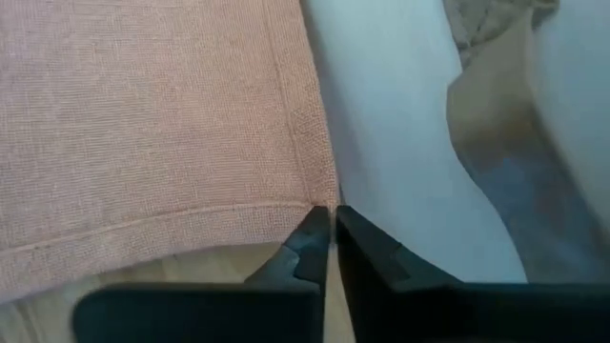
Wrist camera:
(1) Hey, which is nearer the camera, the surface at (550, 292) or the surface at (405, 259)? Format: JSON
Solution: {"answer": "surface at (550, 292)"}
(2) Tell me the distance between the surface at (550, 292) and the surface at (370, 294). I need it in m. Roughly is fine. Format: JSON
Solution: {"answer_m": 0.04}
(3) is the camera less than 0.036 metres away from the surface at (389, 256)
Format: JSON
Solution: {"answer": false}
